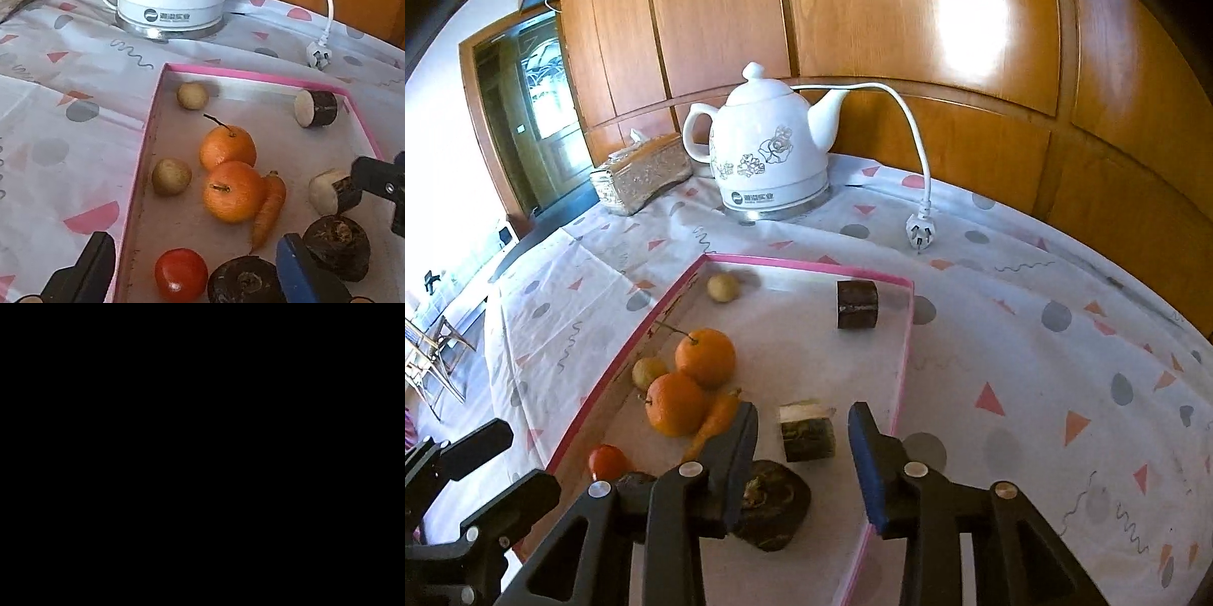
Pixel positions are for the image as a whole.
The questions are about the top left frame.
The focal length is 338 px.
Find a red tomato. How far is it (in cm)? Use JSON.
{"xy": [181, 275], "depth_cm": 16.5}
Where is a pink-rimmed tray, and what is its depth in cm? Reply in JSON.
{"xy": [138, 183], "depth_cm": 20.4}
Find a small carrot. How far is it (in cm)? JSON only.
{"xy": [268, 207], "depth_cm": 21.2}
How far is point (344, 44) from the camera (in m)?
0.455
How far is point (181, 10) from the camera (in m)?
0.381
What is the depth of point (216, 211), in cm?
19.9
